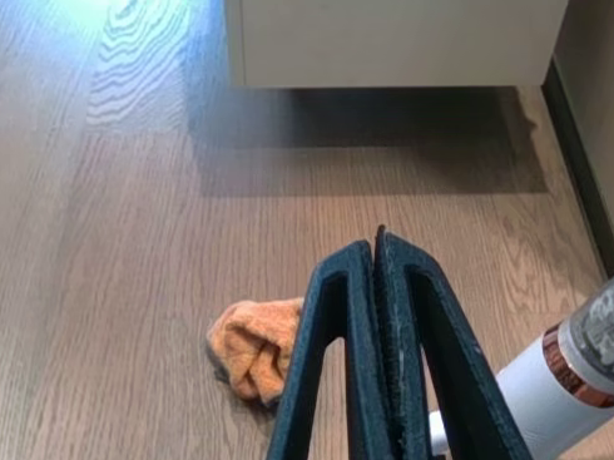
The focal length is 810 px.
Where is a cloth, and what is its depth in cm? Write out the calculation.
Position in the image: (249, 344)
Edges: (237, 397), (260, 300)
Span in pixels = sqrt((260 - 237)^2 + (397 - 300)^2) = 100 px
Real span: about 9.9 cm
Depth = focal length * real span / span in pixels = 810 * 9.9 / 100 = 80.2 cm
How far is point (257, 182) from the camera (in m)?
1.020
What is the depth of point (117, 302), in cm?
89.8
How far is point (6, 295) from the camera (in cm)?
90.2
